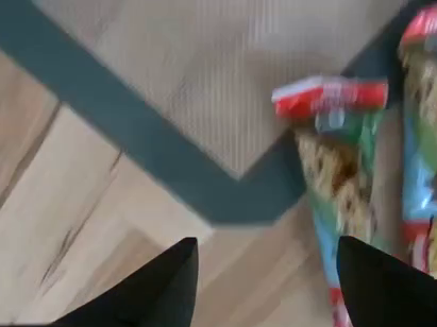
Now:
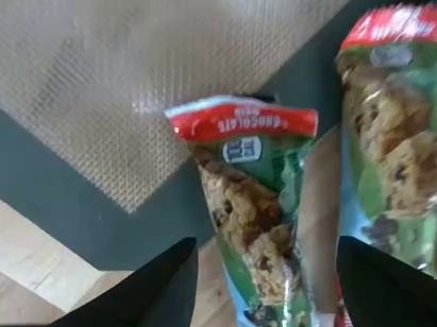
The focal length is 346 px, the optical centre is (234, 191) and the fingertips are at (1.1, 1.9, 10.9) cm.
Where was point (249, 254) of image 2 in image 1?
[336, 199]
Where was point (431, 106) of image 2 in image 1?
out of view
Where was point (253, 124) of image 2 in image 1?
[337, 101]
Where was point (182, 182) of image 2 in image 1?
[279, 151]
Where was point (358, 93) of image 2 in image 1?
[416, 73]
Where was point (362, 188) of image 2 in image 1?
[422, 147]
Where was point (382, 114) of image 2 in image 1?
[436, 86]
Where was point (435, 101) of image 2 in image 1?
out of view
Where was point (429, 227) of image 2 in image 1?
out of view
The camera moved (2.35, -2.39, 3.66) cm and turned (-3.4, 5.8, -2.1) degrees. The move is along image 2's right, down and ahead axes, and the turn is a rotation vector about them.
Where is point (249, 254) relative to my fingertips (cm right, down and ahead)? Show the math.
Same point in image 1: (336, 199)
Lens distortion: small
With the camera's turn undone = (336, 199) rotated by (3.4, -5.8, 2.1) degrees = (299, 182)
Parallax in y = 182 - 254 = -72 px
Pixels from centre = 182 - 191 = -9 px
Depth = (focal length × move down - pixels from centre × move ahead) / parallax = (346 × (-2.39) - (-9) × 3.66) / (-72) = (-826.94 - (-32.94)) / (-72) = -794 / (-72) = 11.0 cm
Right of the camera = (x - centre x) × depth / focal length = (249 - 234) × 11.0 / 346 = 0.5 cm
Down from the camera = (y - centre y) × depth / focal length = (254 - 191) × 11.0 / 346 = 2.0 cm
Offset = (right, down, depth) - fingertips = (0.5, 2.0, 11.0) - (1.1, 1.9, 10.9) = (-0.6, 0.1, 0.1) cm
Between the fingers? yes
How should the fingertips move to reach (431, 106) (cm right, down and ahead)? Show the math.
Same point in image 1: out of view, so can't triangulate
Depth by eye ≈ 10.3 cm
Right of the camera = (x - centre x) × depth / focal length = (431 - 234) × 10.3 / 346 = 5.9 cm
Down from the camera = (y - centre y) × depth / focal length = (106 - 191) × 10.3 / 346 = -2.5 cm
Offset = (right, down, depth) - fingertips = (5.9, -2.5, 10.3) - (1.1, 1.9, 10.9) = (4.8, -4.4, -0.6) cm
Between the fingers? no
